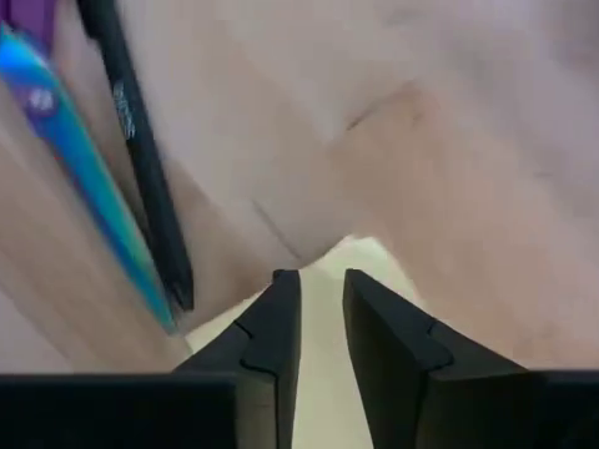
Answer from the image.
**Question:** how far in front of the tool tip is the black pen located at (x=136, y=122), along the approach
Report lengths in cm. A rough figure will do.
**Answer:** 5cm.

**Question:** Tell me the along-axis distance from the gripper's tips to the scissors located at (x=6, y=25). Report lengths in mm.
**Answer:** 61mm.

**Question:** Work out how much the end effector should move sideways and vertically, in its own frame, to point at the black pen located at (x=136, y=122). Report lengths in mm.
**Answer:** Left by 66mm, then up by 38mm.

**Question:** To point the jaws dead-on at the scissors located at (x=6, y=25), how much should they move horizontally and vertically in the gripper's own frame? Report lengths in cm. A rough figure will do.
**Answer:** Left by 11cm, then up by 7cm.

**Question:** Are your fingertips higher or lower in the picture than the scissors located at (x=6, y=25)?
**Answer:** Lower.

